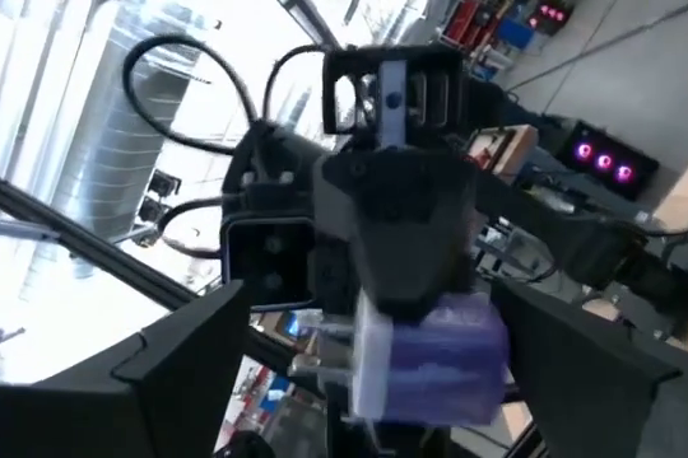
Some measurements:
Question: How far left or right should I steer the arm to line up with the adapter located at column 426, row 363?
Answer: Right: 10 mm.

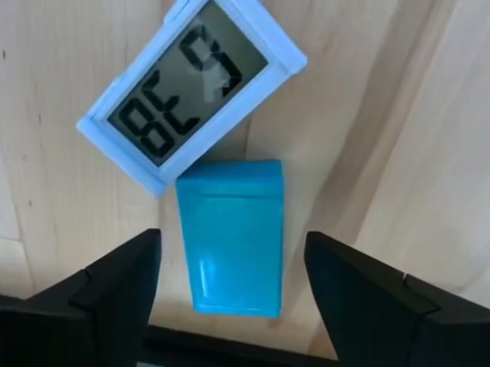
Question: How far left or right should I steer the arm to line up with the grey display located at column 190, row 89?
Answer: Left: 13 mm.

